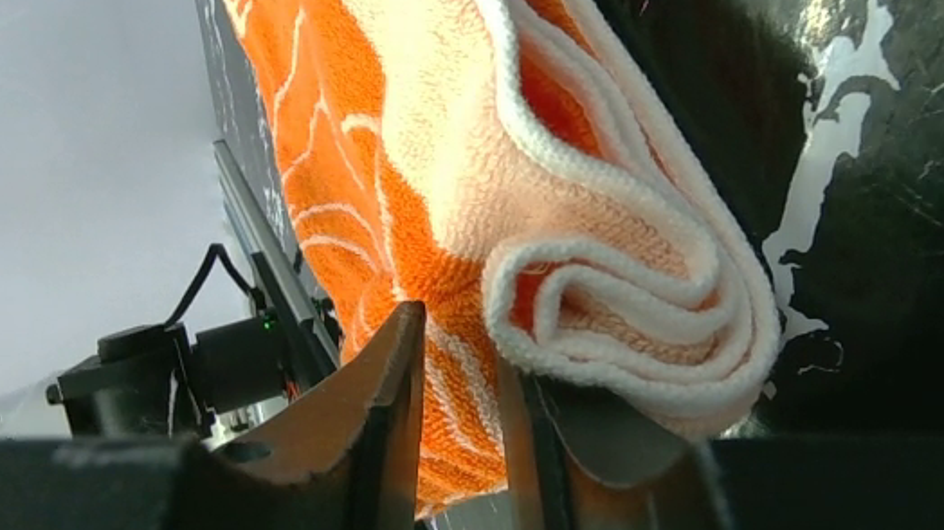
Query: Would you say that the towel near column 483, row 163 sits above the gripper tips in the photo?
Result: Yes.
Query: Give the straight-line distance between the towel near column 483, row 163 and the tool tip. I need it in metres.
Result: I'd put it at 0.046 metres.
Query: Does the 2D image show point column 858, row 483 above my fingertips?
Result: No.
